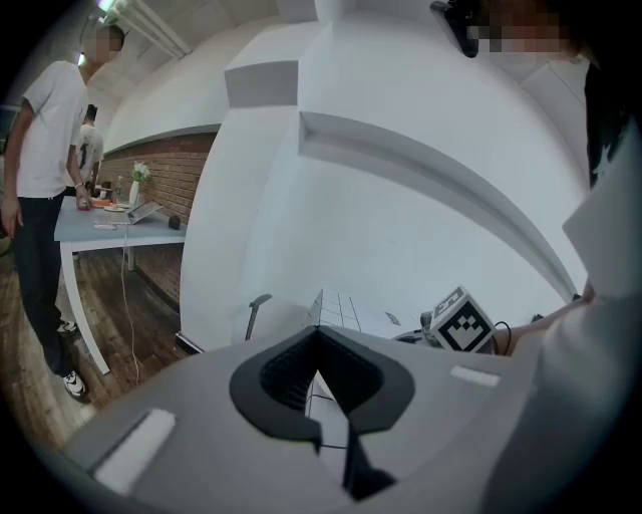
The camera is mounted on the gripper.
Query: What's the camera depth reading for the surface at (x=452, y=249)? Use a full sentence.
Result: The surface at (x=452, y=249) appears at a camera distance of 65.2 cm.
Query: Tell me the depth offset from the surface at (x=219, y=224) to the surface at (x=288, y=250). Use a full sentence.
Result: Subtracting the depth of the surface at (x=219, y=224) from that of the surface at (x=288, y=250) gives 17.1 cm.
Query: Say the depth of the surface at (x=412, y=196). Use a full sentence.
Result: The surface at (x=412, y=196) appears at a camera distance of 66.0 cm.
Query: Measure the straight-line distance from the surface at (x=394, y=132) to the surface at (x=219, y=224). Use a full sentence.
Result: Between the surface at (x=394, y=132) and the surface at (x=219, y=224), the distance is 86.1 cm.
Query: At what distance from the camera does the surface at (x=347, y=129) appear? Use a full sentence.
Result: The camera sees the surface at (x=347, y=129) at a depth of 58.3 cm.
